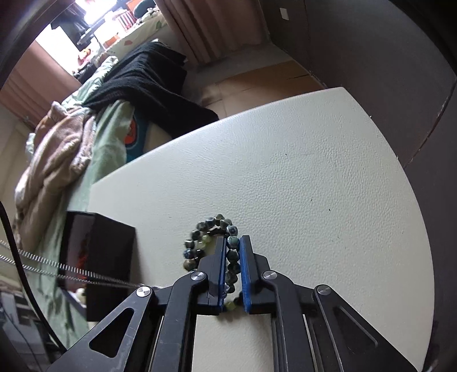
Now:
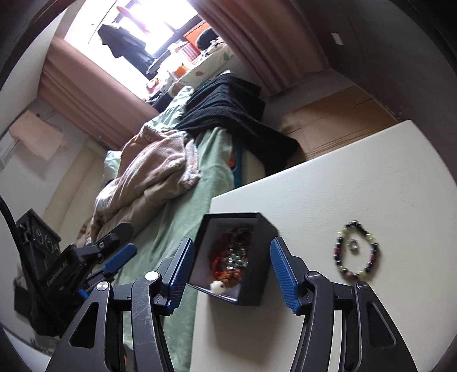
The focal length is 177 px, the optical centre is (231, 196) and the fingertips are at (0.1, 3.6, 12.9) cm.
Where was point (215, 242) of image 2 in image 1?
[83, 239]
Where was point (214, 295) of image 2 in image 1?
[79, 303]
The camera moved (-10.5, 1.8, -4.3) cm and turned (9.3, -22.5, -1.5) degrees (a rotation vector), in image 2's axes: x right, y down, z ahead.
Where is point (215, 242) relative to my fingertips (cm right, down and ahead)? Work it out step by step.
Same point in image 1: (83, 239)
Lens distortion: too large to triangulate
Estimated depth ≈ 27.7 cm
Right of the camera = (x − centre x) × depth ÷ focal length = (215 − 231) × 27.7 ÷ 177 = -2.5 cm
Down from the camera = (y − centre y) × depth ÷ focal length = (242 − 196) × 27.7 ÷ 177 = 7.2 cm
Offset = (right, down, depth) − fingertips = (-2.5, 7.2, 27.7) − (0.1, 3.6, 12.9) = (-2.6, 3.6, 14.8) cm
Would closing now pinch that exact spot? no
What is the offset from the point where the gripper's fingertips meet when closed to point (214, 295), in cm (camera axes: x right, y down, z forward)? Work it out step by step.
Same point in image 1: (79, 303)
Lens distortion: too large to triangulate
Estimated depth ≈ 18.2 cm
Right of the camera ≈ -2.0 cm
Down from the camera ≈ 11.4 cm
Offset = (right, down, depth) − fingertips = (-2.0, 11.4, 18.2) − (0.1, 3.6, 12.9) = (-2.1, 7.8, 5.3) cm
Would closing now pinch that exact spot? no
